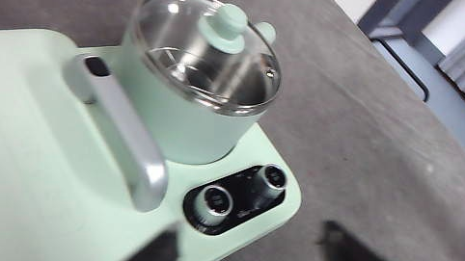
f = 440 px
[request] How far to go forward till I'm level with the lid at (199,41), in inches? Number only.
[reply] 12.4
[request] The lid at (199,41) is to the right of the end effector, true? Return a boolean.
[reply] False
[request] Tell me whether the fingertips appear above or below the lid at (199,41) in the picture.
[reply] Below
